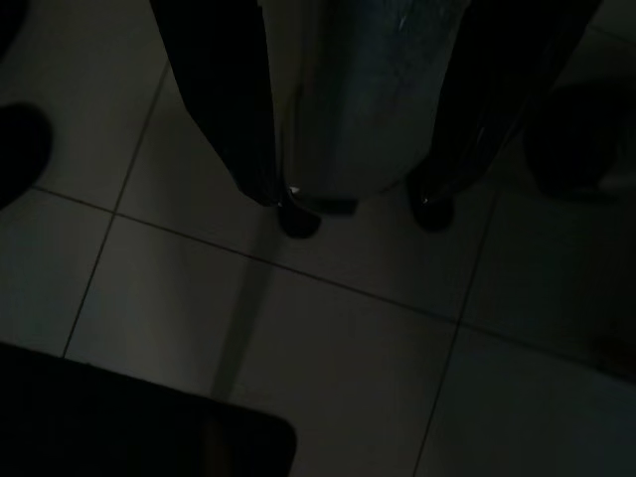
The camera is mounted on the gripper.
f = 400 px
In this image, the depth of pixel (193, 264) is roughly 0.589 meters.
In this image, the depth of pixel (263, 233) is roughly 0.607 meters.
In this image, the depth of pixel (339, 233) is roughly 0.623 meters.
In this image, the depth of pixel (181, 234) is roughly 0.585 meters.
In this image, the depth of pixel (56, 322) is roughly 0.568 meters.
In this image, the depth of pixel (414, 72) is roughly 0.121 meters.
